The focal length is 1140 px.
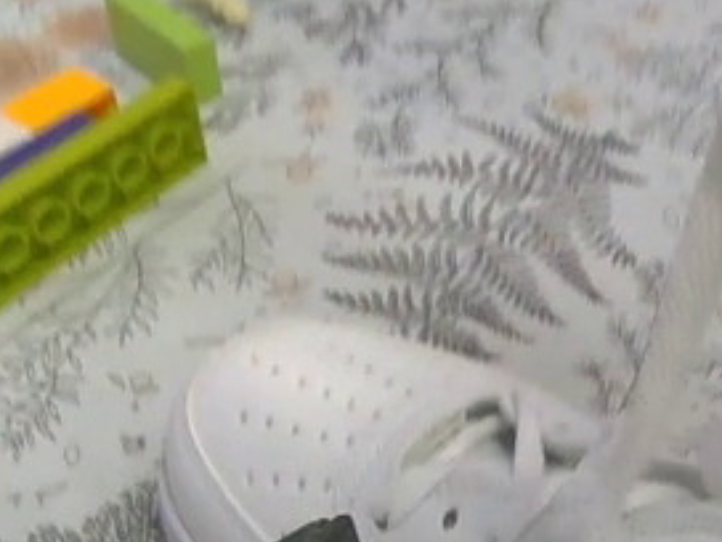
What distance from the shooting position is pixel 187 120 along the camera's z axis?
16.41 inches

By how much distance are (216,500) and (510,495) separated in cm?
7.8

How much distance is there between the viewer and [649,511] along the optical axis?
19.4 centimetres

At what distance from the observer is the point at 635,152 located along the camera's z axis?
426 millimetres

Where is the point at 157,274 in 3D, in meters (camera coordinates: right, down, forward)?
(-0.061, 0.002, 0.388)

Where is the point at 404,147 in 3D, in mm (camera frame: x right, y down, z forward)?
(18, -45, 432)

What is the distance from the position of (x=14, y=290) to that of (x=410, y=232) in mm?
123

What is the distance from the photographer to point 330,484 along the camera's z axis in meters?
0.246

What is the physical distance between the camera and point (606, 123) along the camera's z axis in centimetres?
44.0

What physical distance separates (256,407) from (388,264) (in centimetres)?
12.5

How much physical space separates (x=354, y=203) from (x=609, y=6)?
170 millimetres

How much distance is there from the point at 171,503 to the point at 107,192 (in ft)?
0.464

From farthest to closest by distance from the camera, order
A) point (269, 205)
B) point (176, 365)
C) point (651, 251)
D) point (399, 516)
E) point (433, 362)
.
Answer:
point (269, 205) → point (651, 251) → point (176, 365) → point (433, 362) → point (399, 516)

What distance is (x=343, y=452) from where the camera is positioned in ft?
0.821

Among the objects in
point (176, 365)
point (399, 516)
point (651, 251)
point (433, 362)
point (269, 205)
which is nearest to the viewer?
point (399, 516)

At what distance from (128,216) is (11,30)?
12.8cm

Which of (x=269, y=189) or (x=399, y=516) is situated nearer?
(x=399, y=516)

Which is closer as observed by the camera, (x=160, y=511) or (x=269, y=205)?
(x=160, y=511)

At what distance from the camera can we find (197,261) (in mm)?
391

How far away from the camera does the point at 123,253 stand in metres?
0.396

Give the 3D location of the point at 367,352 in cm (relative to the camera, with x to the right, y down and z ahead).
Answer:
(0.2, 2.0, 28.0)

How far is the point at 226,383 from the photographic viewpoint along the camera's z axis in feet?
0.918
